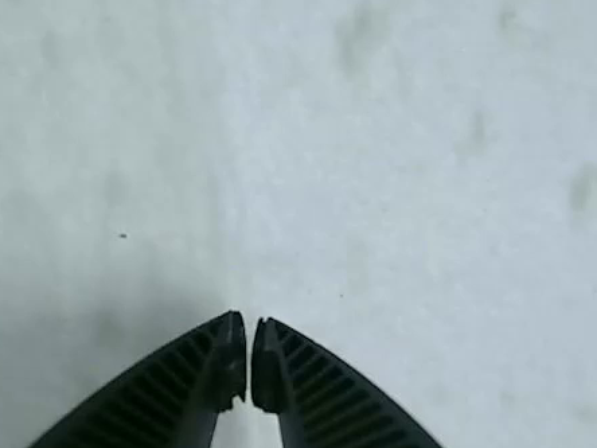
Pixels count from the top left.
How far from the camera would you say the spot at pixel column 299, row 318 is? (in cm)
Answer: 14.4 cm
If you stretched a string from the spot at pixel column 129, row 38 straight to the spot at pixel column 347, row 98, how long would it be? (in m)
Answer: 0.054 m
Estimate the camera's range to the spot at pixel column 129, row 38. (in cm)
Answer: 13.6 cm
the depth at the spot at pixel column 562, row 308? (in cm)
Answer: 16.7 cm
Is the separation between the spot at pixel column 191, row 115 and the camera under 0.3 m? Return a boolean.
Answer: True
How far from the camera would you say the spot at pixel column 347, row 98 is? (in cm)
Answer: 15.2 cm
